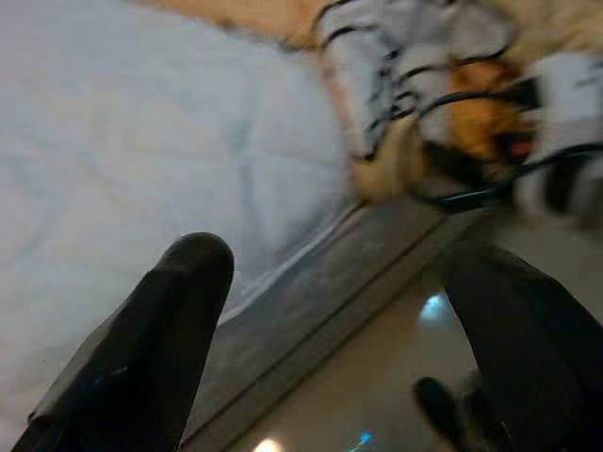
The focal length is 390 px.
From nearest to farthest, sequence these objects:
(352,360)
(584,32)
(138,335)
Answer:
1. (138,335)
2. (584,32)
3. (352,360)

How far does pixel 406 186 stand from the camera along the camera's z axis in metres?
0.372

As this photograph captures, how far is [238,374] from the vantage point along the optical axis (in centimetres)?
43.5

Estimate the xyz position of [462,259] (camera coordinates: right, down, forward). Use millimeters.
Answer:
(39, 8, 97)

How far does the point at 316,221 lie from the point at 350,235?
2.31 inches

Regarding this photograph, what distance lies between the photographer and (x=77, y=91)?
35.5 centimetres

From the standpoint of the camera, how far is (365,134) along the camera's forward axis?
0.332 meters

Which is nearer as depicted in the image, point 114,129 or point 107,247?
point 107,247

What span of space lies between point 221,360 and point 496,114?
33.9cm

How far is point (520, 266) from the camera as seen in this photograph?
8.2cm

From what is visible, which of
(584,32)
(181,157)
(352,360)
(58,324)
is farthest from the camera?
(352,360)

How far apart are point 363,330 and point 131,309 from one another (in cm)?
84.3

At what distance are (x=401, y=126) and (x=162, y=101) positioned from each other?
0.214 meters

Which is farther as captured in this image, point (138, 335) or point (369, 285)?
point (369, 285)

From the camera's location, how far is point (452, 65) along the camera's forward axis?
1.165 ft

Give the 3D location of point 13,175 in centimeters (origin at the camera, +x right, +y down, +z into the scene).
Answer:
(-23.4, -4.2, 30.8)

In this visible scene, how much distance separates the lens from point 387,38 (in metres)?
0.340

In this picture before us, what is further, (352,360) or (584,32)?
(352,360)

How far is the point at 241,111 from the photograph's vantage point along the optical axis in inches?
13.43

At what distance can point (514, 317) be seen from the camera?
73 mm

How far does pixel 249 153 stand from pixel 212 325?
251 millimetres

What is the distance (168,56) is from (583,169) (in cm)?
36.1

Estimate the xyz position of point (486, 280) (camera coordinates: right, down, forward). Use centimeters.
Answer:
(4.0, 1.1, 8.5)
